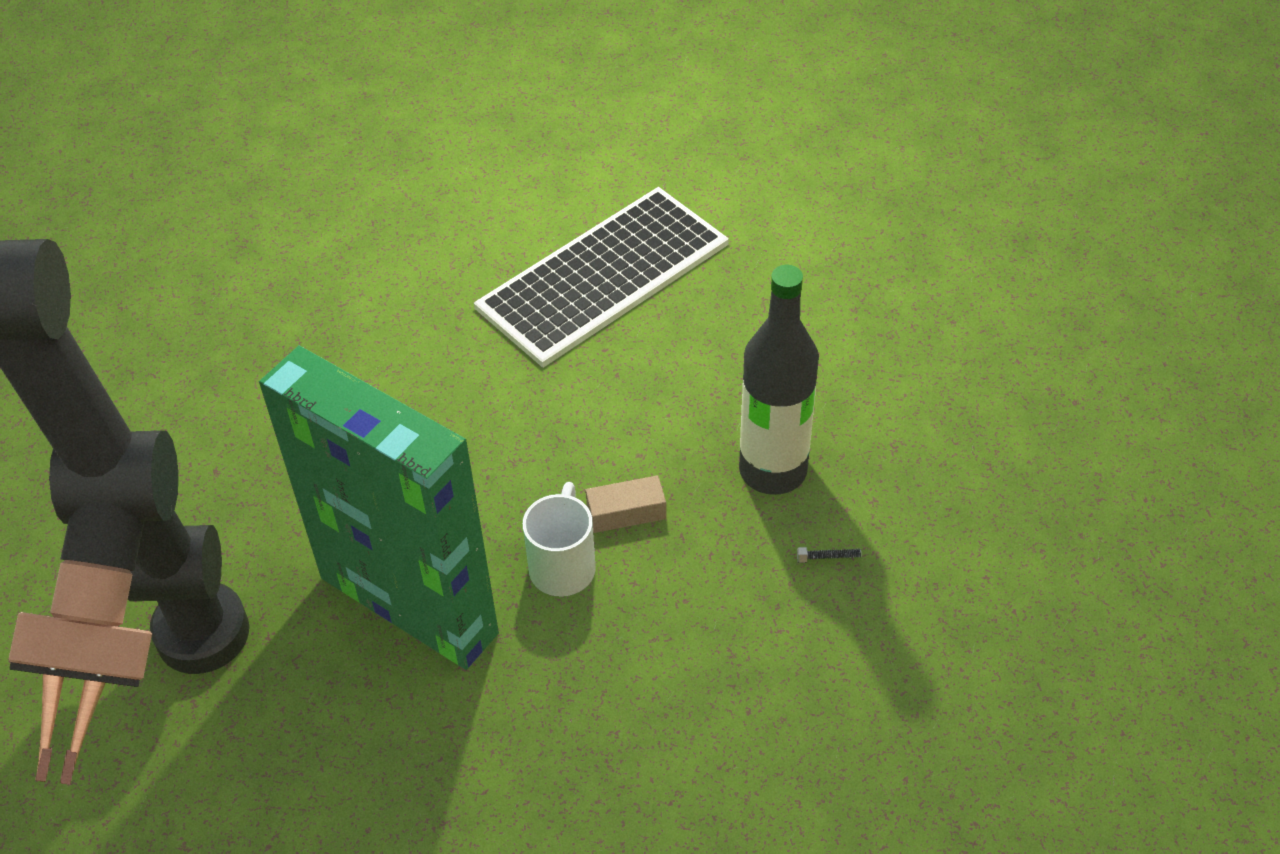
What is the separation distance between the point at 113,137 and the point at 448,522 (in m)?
1.011

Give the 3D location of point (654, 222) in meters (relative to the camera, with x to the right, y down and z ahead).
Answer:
(0.018, -0.256, 1.980)

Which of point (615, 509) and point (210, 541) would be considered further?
point (615, 509)

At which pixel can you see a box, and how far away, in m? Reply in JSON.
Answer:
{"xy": [385, 504], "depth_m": 1.439}

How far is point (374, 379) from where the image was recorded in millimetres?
1847

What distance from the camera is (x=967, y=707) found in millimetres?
1559

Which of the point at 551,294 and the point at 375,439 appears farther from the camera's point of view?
the point at 551,294

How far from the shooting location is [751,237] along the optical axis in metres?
1.984

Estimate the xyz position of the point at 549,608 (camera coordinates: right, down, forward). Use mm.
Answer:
(-94, 189, 1642)

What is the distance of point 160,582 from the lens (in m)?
1.494

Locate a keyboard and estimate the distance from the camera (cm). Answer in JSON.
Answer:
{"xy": [600, 276], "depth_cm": 192.2}

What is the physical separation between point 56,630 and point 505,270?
0.878m

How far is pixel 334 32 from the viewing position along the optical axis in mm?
2267

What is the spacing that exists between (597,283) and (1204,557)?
0.759 m

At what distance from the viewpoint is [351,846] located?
58.28 inches

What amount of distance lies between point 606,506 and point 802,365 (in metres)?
0.267

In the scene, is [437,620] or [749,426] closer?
[437,620]

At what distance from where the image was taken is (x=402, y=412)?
1.396 meters

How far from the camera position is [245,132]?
6.994 feet
